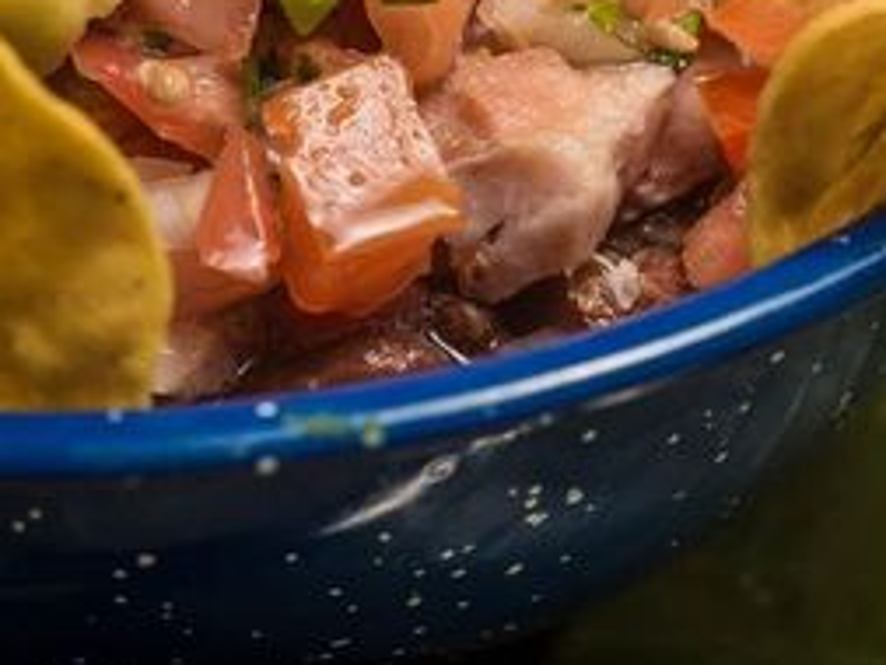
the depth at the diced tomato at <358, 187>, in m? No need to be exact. The camera is 0.30 m from the diced tomato at <358, 187>.
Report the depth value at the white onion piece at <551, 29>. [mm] Roughly 324 mm.
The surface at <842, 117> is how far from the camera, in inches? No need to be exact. 12 in or so.
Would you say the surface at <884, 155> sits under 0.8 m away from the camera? yes
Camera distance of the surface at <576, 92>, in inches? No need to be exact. That's 13 in.
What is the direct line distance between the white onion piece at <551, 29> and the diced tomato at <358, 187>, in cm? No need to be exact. ~3 cm
